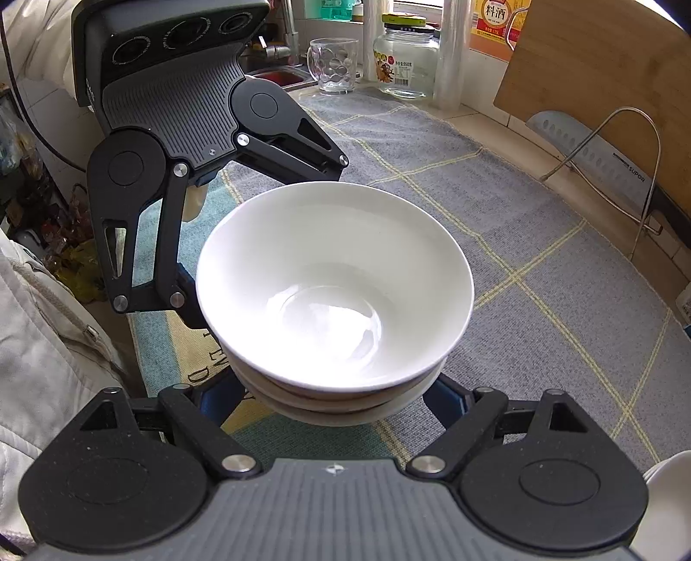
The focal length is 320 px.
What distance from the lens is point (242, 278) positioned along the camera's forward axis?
13.3 centimetres

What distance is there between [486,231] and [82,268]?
64.90 inches

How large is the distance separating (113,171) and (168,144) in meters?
0.030

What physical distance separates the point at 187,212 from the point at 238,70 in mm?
94

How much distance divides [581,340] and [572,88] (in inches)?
11.43

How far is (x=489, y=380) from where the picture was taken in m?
0.180

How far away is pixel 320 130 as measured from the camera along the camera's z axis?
18.2 cm

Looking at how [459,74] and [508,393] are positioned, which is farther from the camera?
[459,74]

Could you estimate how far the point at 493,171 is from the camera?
31.6 centimetres

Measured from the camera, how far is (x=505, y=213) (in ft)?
0.894

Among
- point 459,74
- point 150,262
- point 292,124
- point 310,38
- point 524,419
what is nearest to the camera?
point 524,419

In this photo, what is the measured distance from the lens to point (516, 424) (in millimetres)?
80

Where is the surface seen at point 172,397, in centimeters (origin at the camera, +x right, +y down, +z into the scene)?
(-4.7, 3.0, 8.2)

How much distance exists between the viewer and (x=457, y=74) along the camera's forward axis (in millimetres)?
380

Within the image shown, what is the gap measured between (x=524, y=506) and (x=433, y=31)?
1.886ft

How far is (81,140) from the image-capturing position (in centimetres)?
120.1

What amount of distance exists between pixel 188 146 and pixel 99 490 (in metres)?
0.150

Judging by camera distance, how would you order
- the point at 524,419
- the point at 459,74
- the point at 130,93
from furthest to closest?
the point at 459,74 > the point at 130,93 > the point at 524,419

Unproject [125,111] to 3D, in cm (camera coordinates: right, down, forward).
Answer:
(-10.1, -8.9, 11.4)

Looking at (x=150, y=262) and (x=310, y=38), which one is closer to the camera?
(x=150, y=262)

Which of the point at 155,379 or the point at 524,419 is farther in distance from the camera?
the point at 155,379

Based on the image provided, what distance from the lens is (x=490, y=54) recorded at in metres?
0.351

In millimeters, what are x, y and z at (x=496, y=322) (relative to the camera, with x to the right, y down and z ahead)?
(114, 20, 205)
